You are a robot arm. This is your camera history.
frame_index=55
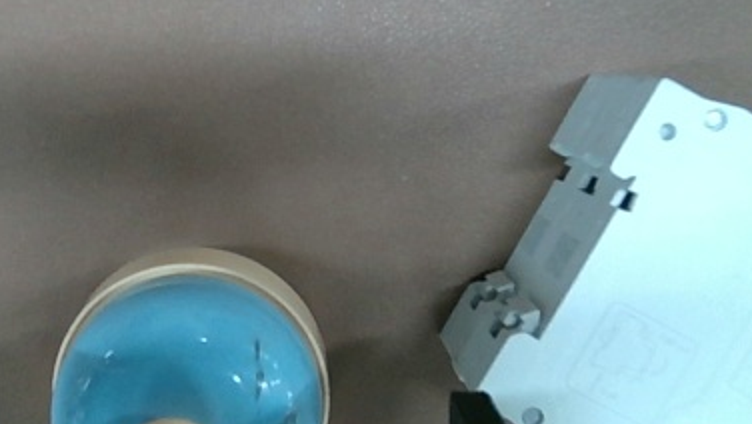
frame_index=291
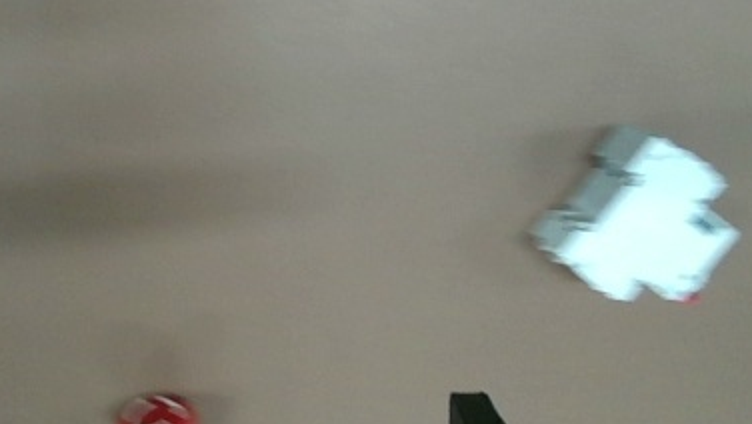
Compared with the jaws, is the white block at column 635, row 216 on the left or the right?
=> right
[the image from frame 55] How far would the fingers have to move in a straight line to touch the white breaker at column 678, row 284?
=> 95 mm
